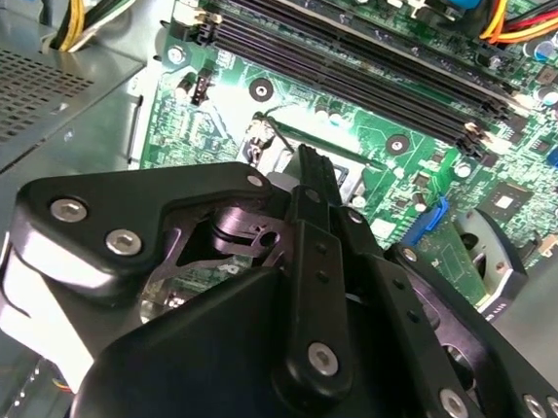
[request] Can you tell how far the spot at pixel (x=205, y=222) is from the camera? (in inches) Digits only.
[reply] 4.4
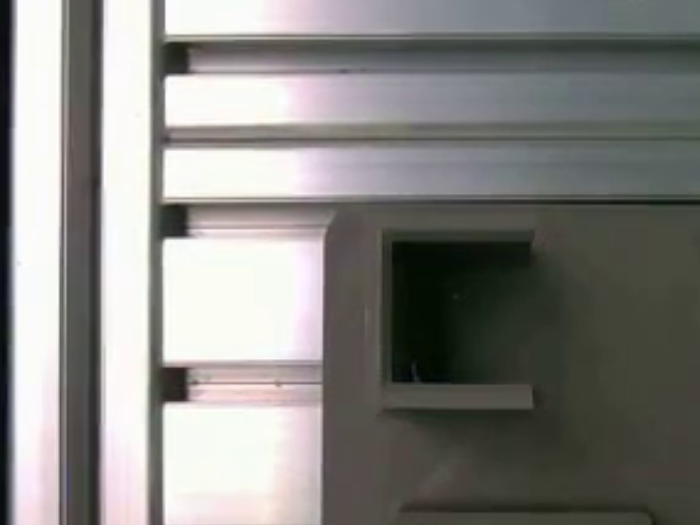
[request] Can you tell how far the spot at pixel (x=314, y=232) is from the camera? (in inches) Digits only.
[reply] 9.6
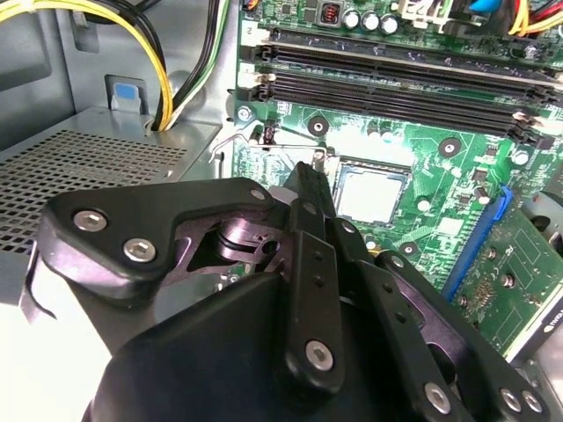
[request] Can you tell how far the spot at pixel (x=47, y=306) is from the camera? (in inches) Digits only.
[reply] 2.8
